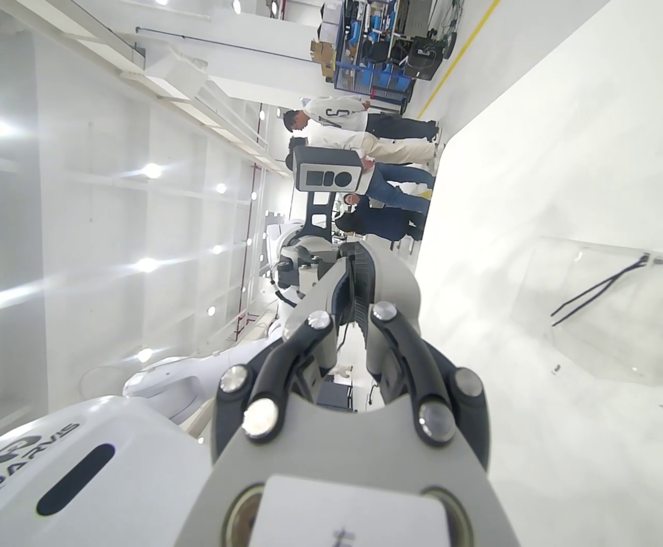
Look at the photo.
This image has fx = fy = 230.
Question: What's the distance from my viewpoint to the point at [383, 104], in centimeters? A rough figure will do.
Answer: Approx. 458 cm

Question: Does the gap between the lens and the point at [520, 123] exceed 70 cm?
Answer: No

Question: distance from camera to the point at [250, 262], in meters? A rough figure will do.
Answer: Approx. 7.18 m

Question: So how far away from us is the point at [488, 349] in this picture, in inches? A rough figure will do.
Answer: Approx. 13 in

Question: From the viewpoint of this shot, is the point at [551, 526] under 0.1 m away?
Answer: No

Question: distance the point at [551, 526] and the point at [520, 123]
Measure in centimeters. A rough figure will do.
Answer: Approx. 47 cm

